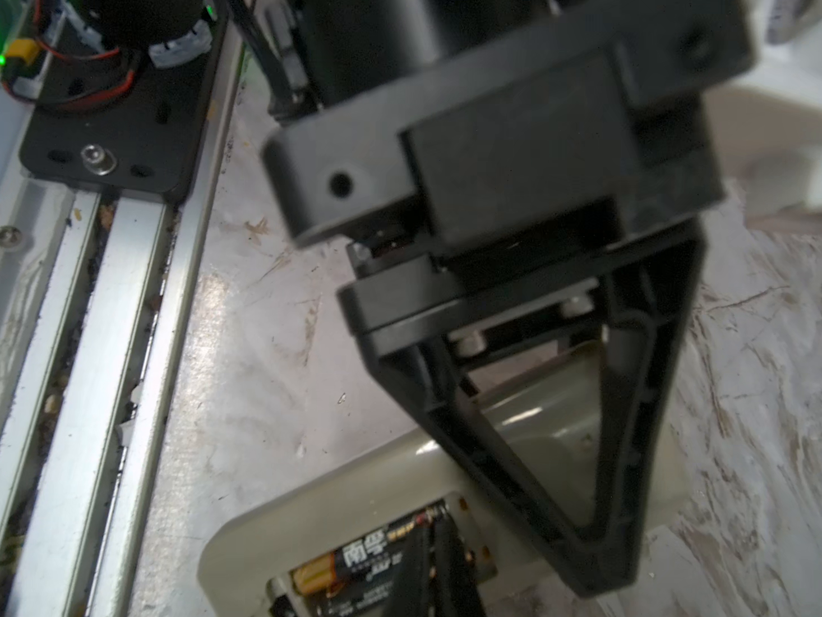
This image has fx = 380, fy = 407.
**Relative to where the remote control at (369, 480) is, is the metal rail at (77, 404) farther from the lens or closer to it?**
Farther

**So, is the remote control at (369, 480) within 4 centimeters of the straight line the gripper's pointing along? Write 1 for yes and 0 for no.**
1

**Please indicate whether the metal rail at (77, 404) is to the right or left of the gripper jaws in the image.**
Left

